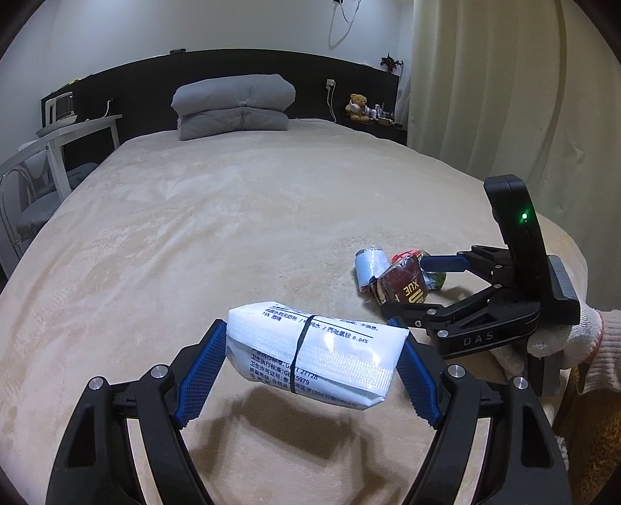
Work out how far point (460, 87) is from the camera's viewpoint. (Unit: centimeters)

~127.2 cm

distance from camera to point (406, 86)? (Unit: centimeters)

~183.0 cm

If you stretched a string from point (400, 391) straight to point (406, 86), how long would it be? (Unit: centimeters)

~252.6 cm

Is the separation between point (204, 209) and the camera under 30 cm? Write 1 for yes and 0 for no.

0

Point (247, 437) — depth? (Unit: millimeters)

~123 mm

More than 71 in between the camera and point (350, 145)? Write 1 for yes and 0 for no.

0

